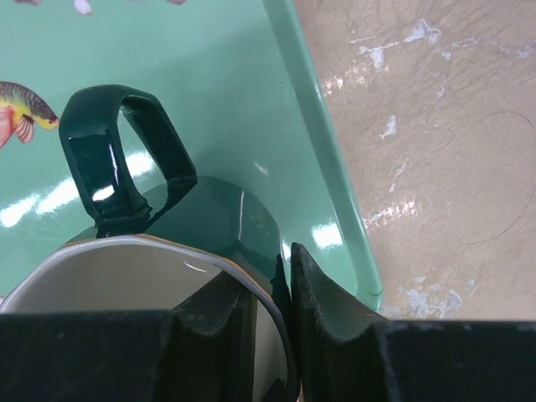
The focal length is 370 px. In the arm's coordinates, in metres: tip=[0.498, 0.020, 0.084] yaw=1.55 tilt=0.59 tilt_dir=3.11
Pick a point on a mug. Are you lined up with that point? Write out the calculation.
Mug: pixel (181, 234)
Where the gripper would land: (273, 230)
Gap right in the image ≈ -0.027 m
Gap up in the image ≈ 0.027 m
Image right, in the arm's axes = (cos(yaw), sin(yaw)) = (cos(1.55), sin(1.55)) = (0.021, 1.000)
Image up, in the arm's axes = (-sin(yaw), cos(yaw)) = (-1.000, 0.021)
Move = gap right · image right + gap up · image up = -0.027 · (0.021, 1.000) + 0.027 · (-1.000, 0.021) = (-0.028, -0.026) m
Goal = tip + move = (0.498, 0.020) + (-0.028, -0.026) = (0.470, -0.006) m
Length of the move = √((-0.028)² + (-0.026)²) = 0.038 m
Lined up (within 0.02 m)? 0.038 ≥ 0.02, so no
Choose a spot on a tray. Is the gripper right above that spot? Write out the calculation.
Tray: pixel (213, 54)
Where the gripper would land: (273, 230)
Gap right in the image ≈ -0.030 m
Gap up in the image ≈ 0.091 m
Image right, in the arm's axes = (cos(yaw), sin(yaw)) = (cos(1.55), sin(1.55)) = (0.021, 1.000)
Image up, in the arm's axes = (-sin(yaw), cos(yaw)) = (-1.000, 0.021)
Move = gap right · image right + gap up · image up = -0.030 · (0.021, 1.000) + 0.091 · (-1.000, 0.021) = (-0.092, -0.028) m
Goal = tip + move = (0.498, 0.020) + (-0.092, -0.028) = (0.406, -0.008) m
Length of the move = √((-0.092)² + (-0.028)²) = 0.096 m
Lined up (within 0.02 m)? 0.096 ≥ 0.02, so no
